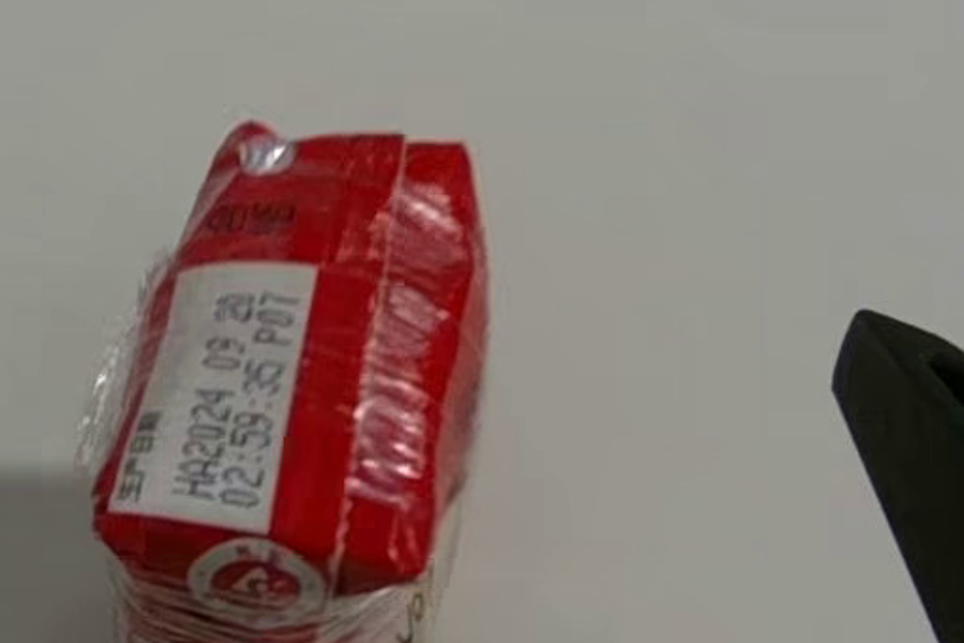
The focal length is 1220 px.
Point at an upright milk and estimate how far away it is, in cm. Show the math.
Pixel: (284, 468)
Opposite edges: (108, 435), (451, 511)
Apparent span = √((451 - 108)² + (511 - 435)²) = 351 px
Real span ≈ 3.0 cm
Distance = focal length × real span / apparent span = 1220 × 3.0 / 351 = 10.4 cm
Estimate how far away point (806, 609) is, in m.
0.187
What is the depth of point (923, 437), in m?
0.104
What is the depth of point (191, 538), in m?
0.095
